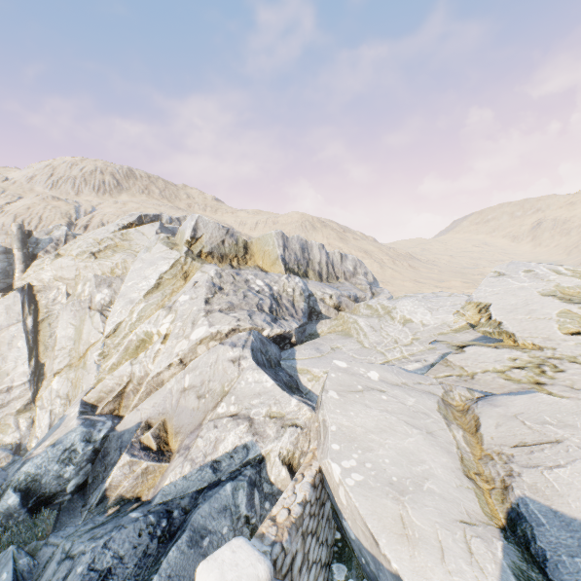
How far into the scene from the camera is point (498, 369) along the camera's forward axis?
27.9 feet

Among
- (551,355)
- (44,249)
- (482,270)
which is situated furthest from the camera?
(482,270)

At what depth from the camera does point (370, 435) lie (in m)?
5.86

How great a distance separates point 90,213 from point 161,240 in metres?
55.1

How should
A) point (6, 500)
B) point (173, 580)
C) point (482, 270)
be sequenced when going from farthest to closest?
point (482, 270) → point (6, 500) → point (173, 580)

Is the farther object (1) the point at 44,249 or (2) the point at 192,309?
(1) the point at 44,249

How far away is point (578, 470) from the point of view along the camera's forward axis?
4.28 metres

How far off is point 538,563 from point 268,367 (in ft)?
27.0

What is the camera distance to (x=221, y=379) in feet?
32.1

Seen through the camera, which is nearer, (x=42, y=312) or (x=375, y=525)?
(x=375, y=525)

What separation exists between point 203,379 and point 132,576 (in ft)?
17.9

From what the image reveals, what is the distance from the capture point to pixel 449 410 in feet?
21.5

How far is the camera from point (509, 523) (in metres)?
4.35

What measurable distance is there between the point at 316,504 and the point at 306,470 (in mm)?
558

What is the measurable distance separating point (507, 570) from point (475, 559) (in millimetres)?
334

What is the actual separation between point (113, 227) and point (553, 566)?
36.5 meters

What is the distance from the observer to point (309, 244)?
2707 cm

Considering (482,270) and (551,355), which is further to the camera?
(482,270)

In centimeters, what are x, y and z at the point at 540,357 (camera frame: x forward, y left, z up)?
(824, -653, -176)

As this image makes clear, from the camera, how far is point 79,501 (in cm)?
1035

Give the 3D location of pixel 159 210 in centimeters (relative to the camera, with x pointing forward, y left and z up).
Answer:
(7499, 3184, 1926)

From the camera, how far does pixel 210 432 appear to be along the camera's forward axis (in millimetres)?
7899

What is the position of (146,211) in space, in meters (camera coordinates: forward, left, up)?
(71.64, 33.37, 18.19)
